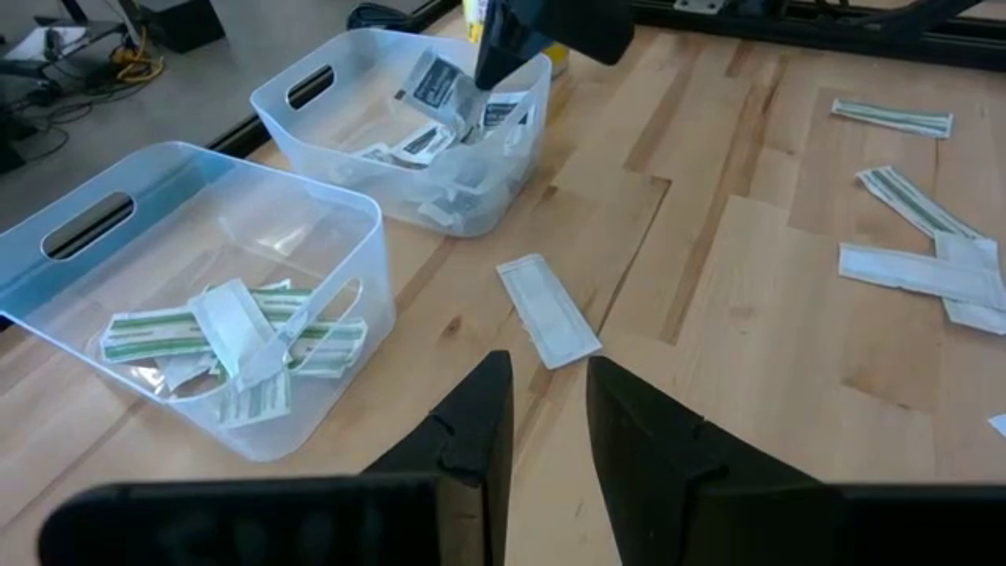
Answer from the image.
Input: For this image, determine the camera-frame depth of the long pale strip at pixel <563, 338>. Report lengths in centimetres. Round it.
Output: 31 cm, roughly.
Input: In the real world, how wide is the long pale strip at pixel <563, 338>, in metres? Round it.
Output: I'd estimate 0.03 m.
